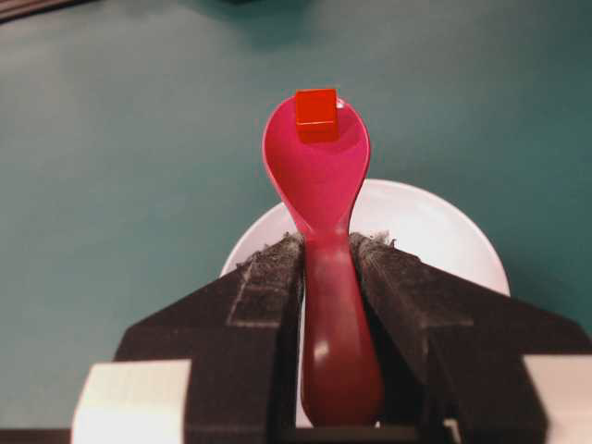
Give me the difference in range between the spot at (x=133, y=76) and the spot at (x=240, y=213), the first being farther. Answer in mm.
105
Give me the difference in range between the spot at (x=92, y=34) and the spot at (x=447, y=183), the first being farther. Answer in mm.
165
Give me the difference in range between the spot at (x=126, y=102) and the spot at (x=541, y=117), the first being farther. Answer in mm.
85
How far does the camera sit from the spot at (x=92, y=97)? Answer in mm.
535
